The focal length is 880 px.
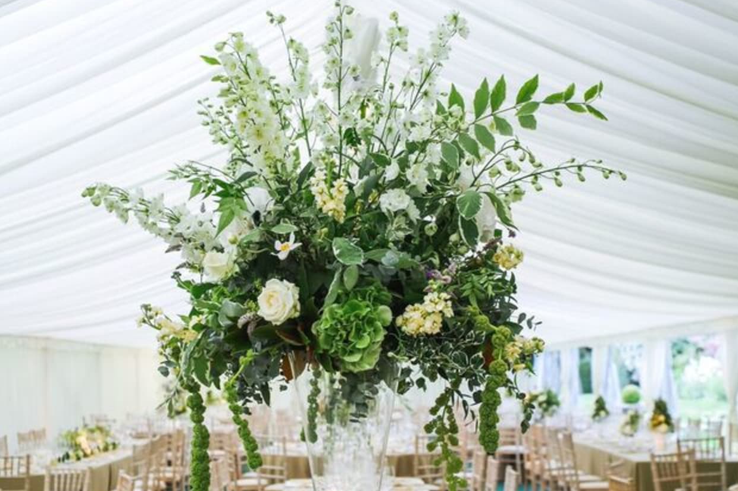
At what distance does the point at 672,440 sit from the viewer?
32.9ft

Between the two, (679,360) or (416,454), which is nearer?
(416,454)

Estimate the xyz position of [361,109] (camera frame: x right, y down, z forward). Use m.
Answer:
(-0.02, -0.29, 1.88)

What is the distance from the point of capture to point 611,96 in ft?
14.2

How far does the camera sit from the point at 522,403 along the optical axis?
178 centimetres

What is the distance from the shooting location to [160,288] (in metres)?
9.35

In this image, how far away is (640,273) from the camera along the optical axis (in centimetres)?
817

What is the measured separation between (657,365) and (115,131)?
1057 centimetres

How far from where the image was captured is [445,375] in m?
1.78

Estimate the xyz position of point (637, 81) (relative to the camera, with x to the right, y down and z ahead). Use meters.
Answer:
(1.21, -0.74, 4.00)

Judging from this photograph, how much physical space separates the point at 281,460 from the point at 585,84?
20.9ft

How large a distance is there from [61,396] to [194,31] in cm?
1031

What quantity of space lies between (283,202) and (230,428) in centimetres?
1221

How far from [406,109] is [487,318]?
501 millimetres

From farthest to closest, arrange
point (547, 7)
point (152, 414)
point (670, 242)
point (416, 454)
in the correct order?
point (152, 414), point (416, 454), point (670, 242), point (547, 7)

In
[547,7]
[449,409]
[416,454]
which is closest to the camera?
[449,409]

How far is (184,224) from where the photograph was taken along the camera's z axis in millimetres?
1807

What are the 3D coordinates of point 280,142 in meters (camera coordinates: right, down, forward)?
(-0.18, -0.21, 1.80)

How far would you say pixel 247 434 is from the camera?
1.73m

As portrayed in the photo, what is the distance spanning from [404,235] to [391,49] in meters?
0.40

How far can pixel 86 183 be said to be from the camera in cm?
534

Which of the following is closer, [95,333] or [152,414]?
[95,333]

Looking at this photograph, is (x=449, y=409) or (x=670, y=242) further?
(x=670, y=242)
